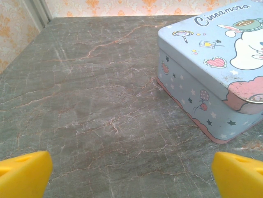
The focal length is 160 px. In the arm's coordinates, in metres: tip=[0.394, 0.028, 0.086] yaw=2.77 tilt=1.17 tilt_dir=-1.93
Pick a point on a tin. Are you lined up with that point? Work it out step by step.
Tin: at (205, 70)
Spot straight below the gripper: (136, 189)
Offset right in the picture ≈ 0.064 m
Offset up in the picture ≈ 0.074 m
Picture right, in the arm's axes = (cos(yaw), sin(yaw)) = (cos(2.77), sin(2.77)) = (-0.932, 0.363)
Picture up, in the arm's axes = (-sin(yaw), cos(yaw)) = (-0.363, -0.932)
Move = offset right × picture right + offset up × picture up = 0.064 × (-0.932, 0.363) + 0.074 × (-0.363, -0.932) = (-0.087, -0.046) m
New position = tip + move = (0.394, 0.028) + (-0.087, -0.046) = (0.307, -0.018) m
Distance to move = √((-0.087)² + (-0.046)²) = 0.098 m
Lined up (within 0.02 m)? 0.098 ≥ 0.02, so no
